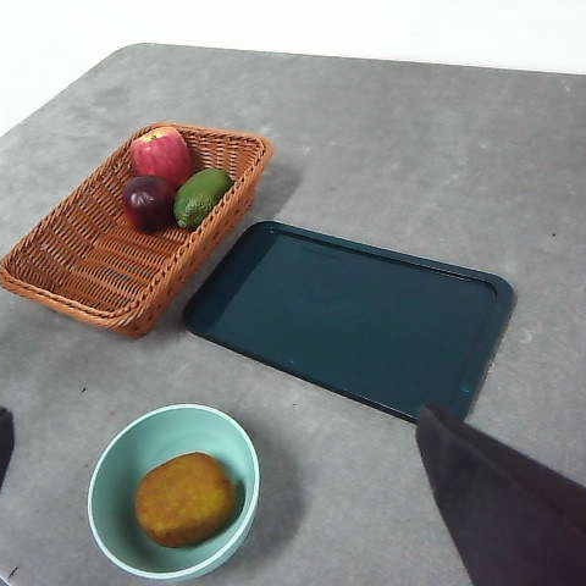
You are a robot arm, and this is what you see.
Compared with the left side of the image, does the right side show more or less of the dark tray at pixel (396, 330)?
more
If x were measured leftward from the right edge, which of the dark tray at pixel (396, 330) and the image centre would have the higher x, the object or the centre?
the centre
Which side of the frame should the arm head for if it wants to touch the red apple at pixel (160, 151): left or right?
left
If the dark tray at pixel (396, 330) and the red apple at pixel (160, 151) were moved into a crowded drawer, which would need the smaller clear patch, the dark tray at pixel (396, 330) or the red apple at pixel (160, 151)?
the red apple
